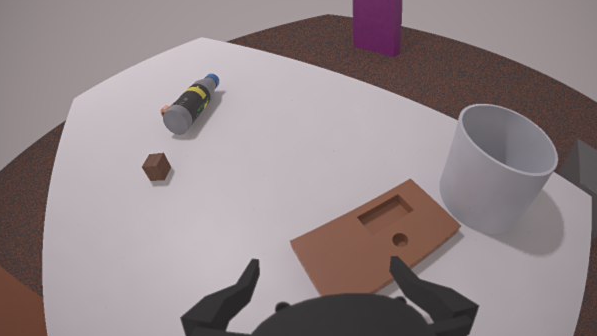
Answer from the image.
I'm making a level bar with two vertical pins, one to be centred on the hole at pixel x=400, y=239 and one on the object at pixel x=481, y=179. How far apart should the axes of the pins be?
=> ~11.5 cm
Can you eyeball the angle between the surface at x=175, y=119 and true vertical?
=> ~0 degrees
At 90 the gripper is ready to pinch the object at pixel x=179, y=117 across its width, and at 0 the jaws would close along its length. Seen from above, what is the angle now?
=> ~84 degrees
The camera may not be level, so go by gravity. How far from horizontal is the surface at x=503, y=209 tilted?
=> ~89 degrees
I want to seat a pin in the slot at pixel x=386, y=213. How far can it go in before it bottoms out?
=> ~0.9 cm
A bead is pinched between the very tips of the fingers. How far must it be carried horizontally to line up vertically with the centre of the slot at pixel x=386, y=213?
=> ~8.4 cm
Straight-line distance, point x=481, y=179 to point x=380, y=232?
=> ~9.1 cm
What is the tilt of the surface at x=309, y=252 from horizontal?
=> ~0 degrees
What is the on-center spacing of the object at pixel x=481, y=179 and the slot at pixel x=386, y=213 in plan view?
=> ~11.4 cm
